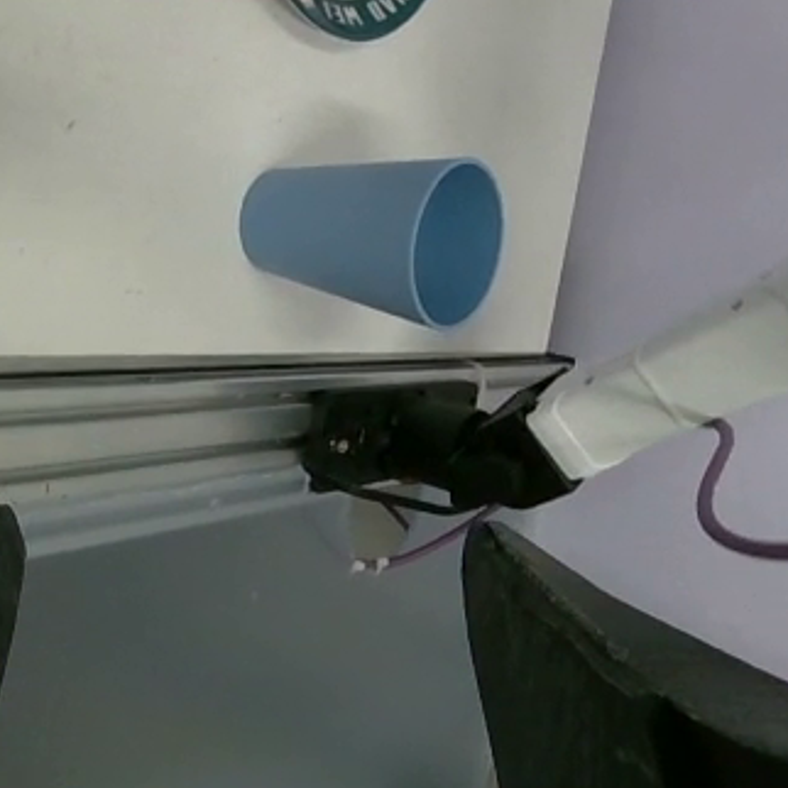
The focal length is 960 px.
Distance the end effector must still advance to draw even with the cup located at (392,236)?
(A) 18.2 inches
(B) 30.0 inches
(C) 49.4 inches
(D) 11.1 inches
D
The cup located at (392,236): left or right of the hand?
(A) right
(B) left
A
